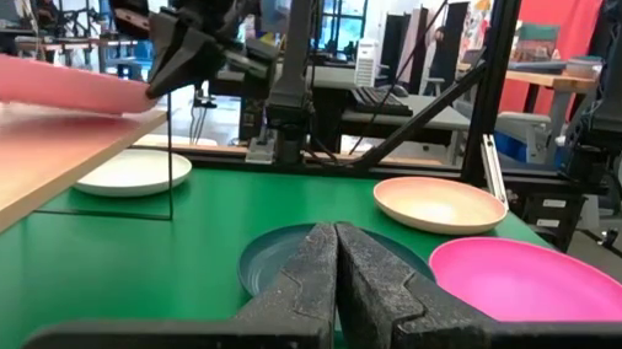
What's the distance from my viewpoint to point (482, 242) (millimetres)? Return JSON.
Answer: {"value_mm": 501}
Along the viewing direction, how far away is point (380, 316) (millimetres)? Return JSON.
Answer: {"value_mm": 65}
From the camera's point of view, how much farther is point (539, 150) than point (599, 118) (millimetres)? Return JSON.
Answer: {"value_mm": 1523}
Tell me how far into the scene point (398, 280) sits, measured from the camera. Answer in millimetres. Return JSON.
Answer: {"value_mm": 71}
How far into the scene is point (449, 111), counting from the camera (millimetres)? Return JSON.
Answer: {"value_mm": 1130}
